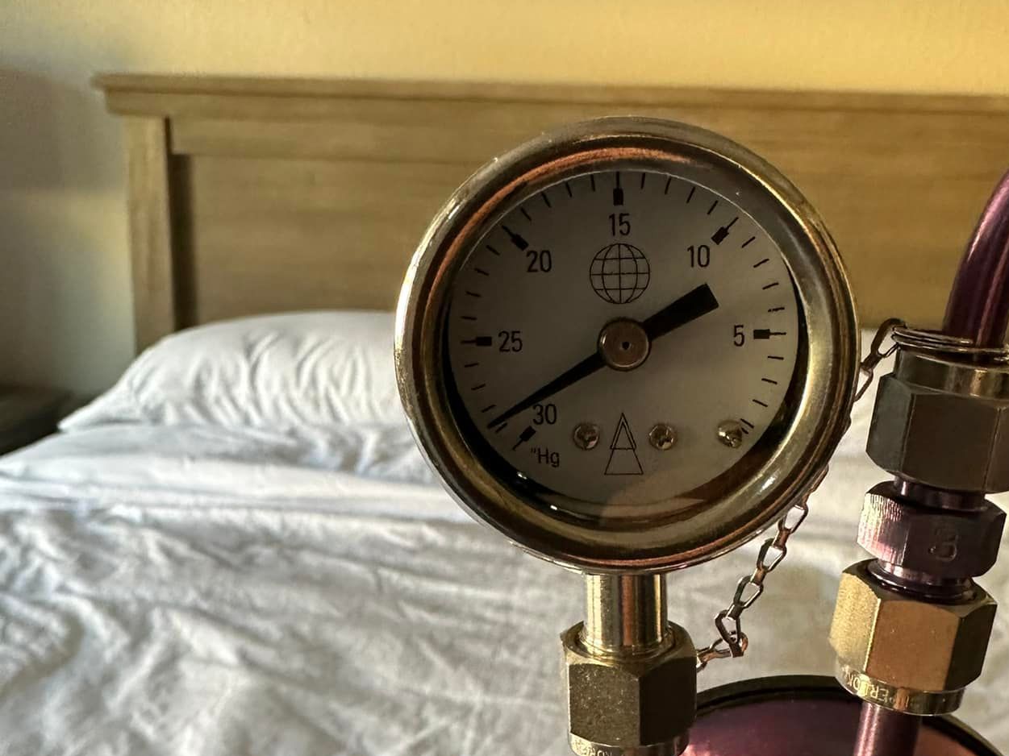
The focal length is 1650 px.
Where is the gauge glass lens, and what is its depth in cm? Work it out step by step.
Position in the image: (625, 343)
Endpoints: (453, 386), (797, 297)
Apparent size = √((797 − 453)² + (386 − 297)²) = 355 px
True size ≈ 3.9 cm
Depth = focal length × true size / apparent size = 1650 × 3.9 / 355 = 18.1 cm
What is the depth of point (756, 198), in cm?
17.1
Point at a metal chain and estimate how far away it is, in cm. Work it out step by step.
Position in the image: (786, 526)
Endpoints: (701, 669), (899, 318)
Apparent size = √((899 − 701)² + (669 − 318)²) = 403 px
True size ≈ 4.9 cm
Depth = focal length × true size / apparent size = 1650 × 4.9 / 403 = 20.1 cm
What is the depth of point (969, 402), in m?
0.166
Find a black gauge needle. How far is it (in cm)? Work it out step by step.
Position in the image: (598, 363)
Endpoints: (488, 425), (712, 292)
Apparent size = √((712 − 488)² + (425 − 292)²) = 261 px
True size ≈ 2.9 cm
Depth = focal length × true size / apparent size = 1650 × 2.9 / 261 = 18.3 cm
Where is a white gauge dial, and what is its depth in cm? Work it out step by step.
Position in the image: (628, 343)
Endpoints: (397, 313), (852, 376)
Apparent size = √((852 − 397)² + (376 − 313)²) = 459 px
True size ≈ 5.0 cm
Depth = focal length × true size / apparent size = 1650 × 5.0 / 459 = 18.0 cm
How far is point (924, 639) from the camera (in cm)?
17.2
